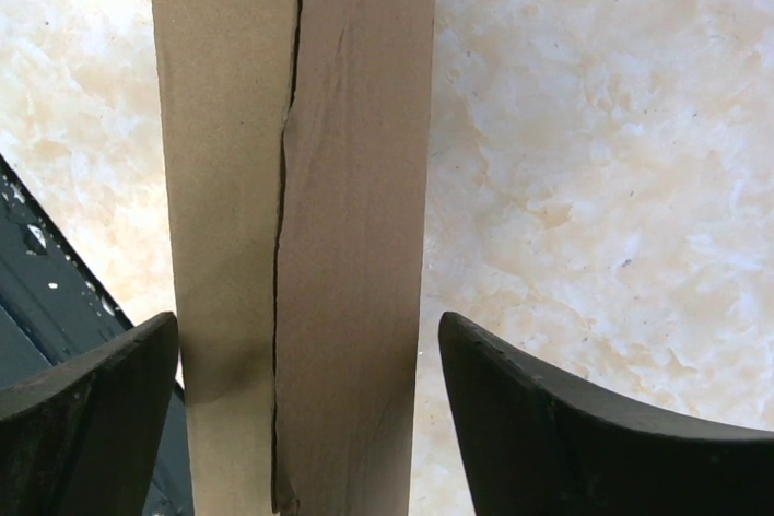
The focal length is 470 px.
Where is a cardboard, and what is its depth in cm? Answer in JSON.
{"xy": [296, 161], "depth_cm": 10.5}
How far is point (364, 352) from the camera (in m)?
0.12
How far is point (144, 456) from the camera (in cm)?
11.7
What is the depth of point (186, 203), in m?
0.12
